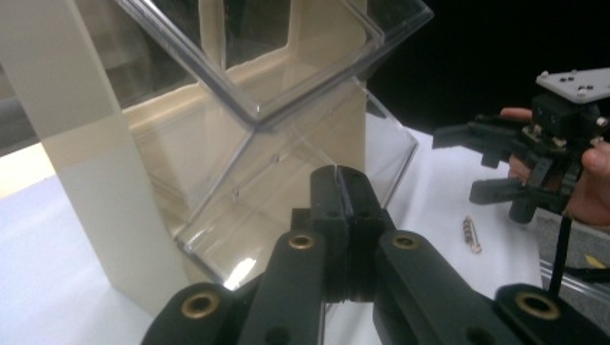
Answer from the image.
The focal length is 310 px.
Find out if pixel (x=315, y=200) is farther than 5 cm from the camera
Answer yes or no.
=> Yes.
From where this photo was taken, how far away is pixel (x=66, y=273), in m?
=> 0.257 m.
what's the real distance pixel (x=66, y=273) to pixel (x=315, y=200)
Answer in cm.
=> 27.3 cm.
